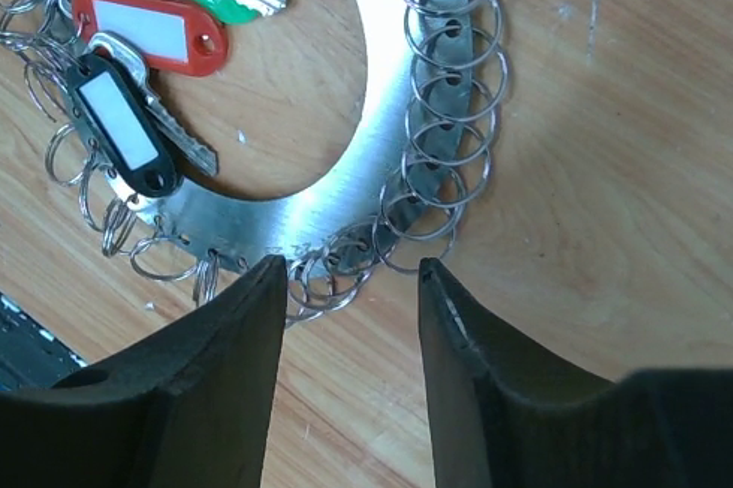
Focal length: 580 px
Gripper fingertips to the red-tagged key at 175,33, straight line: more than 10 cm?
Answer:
No.
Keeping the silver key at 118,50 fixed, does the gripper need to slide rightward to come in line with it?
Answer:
No.
